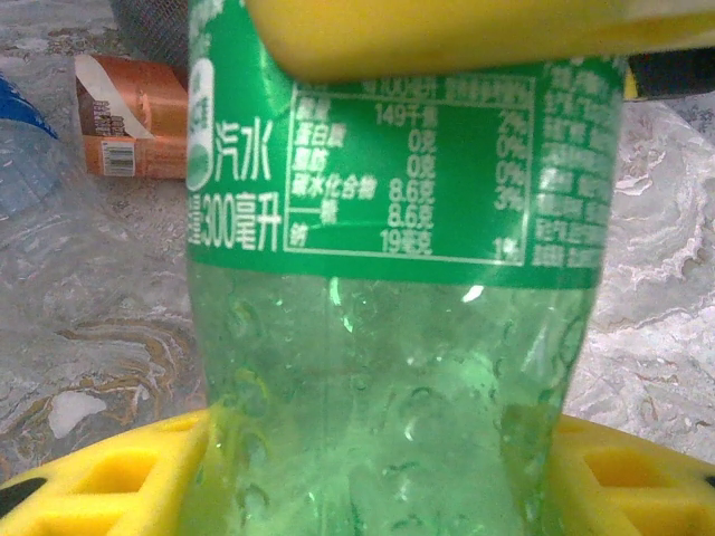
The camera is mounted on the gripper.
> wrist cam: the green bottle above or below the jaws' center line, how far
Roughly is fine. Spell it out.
five centimetres up
